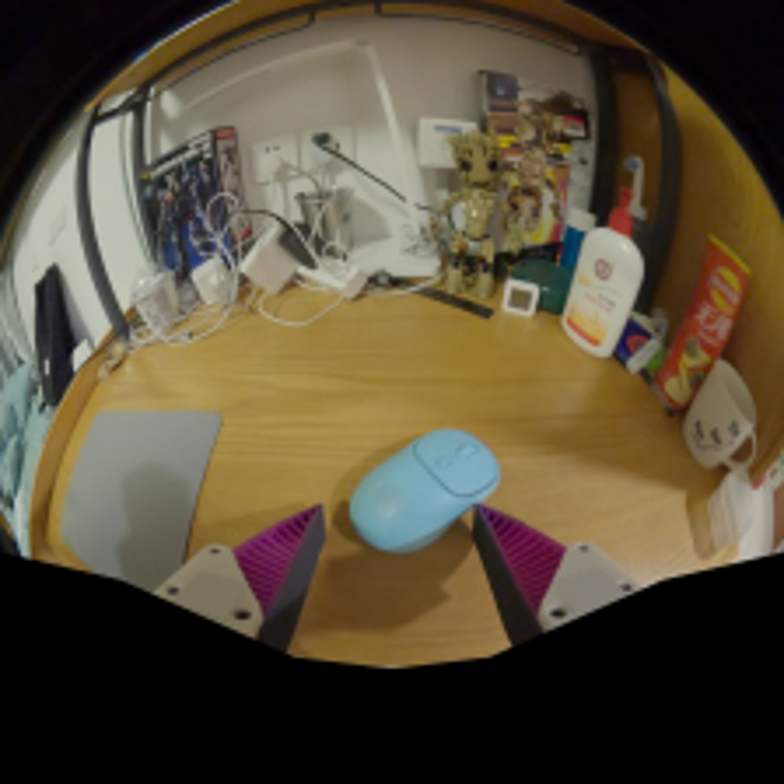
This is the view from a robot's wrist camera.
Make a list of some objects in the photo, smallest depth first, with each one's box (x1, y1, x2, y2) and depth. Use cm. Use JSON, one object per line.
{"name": "blue computer mouse", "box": [350, 430, 500, 553], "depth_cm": 16.4}
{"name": "white lotion pump bottle", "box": [560, 189, 644, 357], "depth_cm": 24.2}
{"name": "gold robot figurine", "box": [434, 130, 500, 298], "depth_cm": 29.8}
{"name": "blue robot model box", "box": [144, 126, 248, 280], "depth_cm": 34.2}
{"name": "small white digital thermometer", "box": [500, 280, 539, 318], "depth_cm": 35.0}
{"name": "dark green container", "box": [511, 259, 574, 315], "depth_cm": 36.4}
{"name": "white power adapter", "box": [238, 224, 298, 294], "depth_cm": 38.6}
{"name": "white power adapter", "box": [192, 256, 231, 304], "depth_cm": 40.5}

